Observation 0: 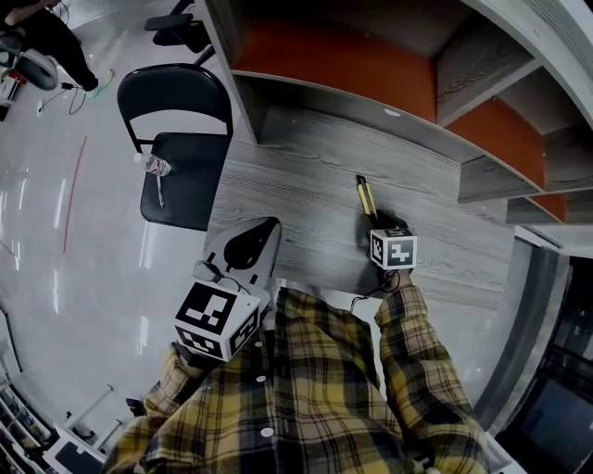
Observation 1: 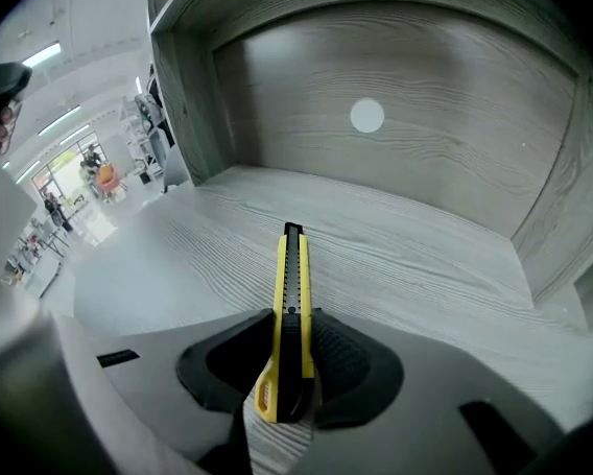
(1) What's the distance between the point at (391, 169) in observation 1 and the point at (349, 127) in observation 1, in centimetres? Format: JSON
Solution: {"answer_cm": 9.2}
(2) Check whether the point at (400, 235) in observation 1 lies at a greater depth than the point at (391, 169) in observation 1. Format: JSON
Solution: {"answer": false}
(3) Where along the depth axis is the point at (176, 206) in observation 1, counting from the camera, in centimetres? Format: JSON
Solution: {"answer_cm": 25.7}
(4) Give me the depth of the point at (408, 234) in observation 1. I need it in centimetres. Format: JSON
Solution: {"answer_cm": 16.9}
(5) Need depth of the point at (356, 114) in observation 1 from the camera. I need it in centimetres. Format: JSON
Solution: {"answer_cm": 18.4}
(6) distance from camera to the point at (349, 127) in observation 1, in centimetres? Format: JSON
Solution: {"answer_cm": 20.3}
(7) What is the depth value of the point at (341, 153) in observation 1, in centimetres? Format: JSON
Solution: {"answer_cm": 23.9}
